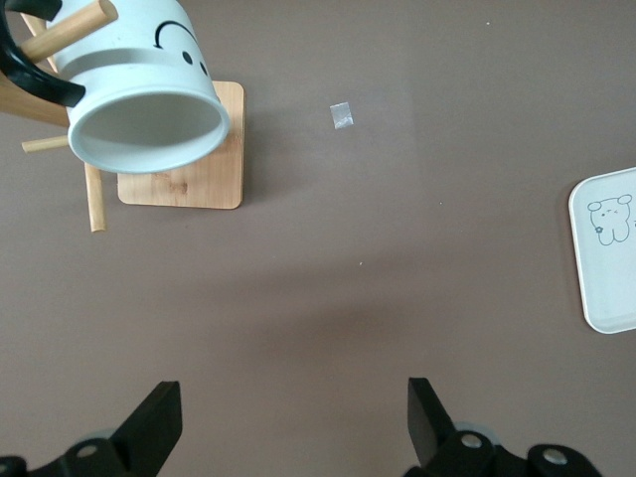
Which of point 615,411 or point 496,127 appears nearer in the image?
point 496,127

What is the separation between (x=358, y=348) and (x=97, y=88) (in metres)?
0.441

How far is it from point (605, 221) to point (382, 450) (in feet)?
1.458

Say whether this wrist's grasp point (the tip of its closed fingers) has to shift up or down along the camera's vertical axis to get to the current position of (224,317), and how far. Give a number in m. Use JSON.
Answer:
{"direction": "down", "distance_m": 0.040}

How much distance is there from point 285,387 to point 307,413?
0.051 metres

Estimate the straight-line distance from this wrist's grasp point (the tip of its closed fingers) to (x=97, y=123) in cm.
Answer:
18.6

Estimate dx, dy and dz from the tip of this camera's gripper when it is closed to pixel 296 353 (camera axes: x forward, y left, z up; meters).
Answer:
(0.371, 0.024, -0.091)

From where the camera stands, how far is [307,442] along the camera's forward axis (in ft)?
1.813

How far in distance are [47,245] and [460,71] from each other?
0.591 metres

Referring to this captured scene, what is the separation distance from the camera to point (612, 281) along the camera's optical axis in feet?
1.709

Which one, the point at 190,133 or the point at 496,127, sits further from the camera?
the point at 496,127

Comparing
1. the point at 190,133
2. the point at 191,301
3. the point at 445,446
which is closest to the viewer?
the point at 445,446

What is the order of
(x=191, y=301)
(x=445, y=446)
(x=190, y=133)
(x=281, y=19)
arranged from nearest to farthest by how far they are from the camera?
(x=445, y=446) < (x=190, y=133) < (x=281, y=19) < (x=191, y=301)

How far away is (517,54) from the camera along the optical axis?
48.7 cm

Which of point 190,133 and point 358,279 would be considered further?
point 358,279

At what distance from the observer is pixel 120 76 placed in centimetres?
19.2

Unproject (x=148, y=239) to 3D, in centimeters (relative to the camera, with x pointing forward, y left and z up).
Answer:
(51.3, 23.1, 0.4)

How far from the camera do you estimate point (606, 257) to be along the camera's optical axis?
518 mm

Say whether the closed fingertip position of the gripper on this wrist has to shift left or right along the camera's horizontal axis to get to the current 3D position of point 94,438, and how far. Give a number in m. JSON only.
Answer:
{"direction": "left", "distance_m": 0.054}

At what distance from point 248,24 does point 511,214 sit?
0.419 m

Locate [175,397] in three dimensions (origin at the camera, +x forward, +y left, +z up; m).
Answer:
(0.145, 0.055, -0.058)

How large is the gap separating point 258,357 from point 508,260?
1.203ft

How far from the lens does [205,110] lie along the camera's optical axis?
236mm

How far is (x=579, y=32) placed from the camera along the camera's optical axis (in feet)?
1.587

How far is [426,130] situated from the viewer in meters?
0.498

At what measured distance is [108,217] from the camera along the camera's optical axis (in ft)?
1.669

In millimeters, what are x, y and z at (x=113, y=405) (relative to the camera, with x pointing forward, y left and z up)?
(543, 295, -232)
